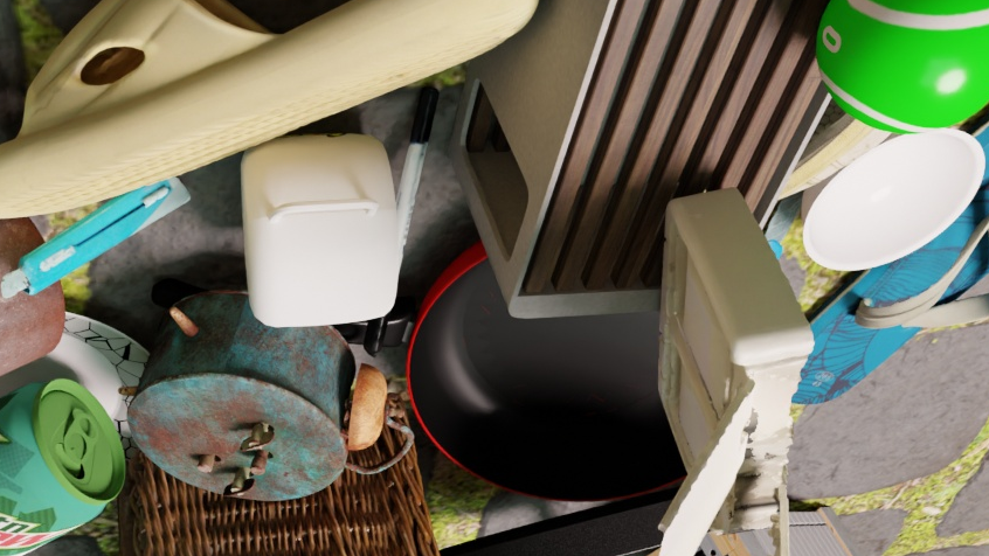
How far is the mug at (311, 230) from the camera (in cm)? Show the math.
Opposite edges: (321, 135), (321, 325)
Actual size across the view ≈ 9.2 cm
Size in the image = 325 - 135 = 190 px
Focal length ≈ 1070 px
Depth = focal length · actual size / size in the image = 1070 · 9.2 / 190 = 51.8 cm
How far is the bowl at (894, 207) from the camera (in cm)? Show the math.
Opposite edges: (808, 256), (981, 145)
Actual size across the view ≈ 12.2 cm
Size in the image = √((981 - 808)² + (256 - 145)²) = 206 px
Depth = focal length · actual size / size in the image = 1070 · 12.2 / 206 = 63.4 cm
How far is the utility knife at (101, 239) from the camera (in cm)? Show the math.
Opposite edges: (1, 292), (181, 182)
Actual size across the view ≈ 9.9 cm
Size in the image = √((181 - 1)² + (292 - 182)²) = 211 px
Depth = focal length · actual size / size in the image = 1070 · 9.9 / 211 = 50.2 cm
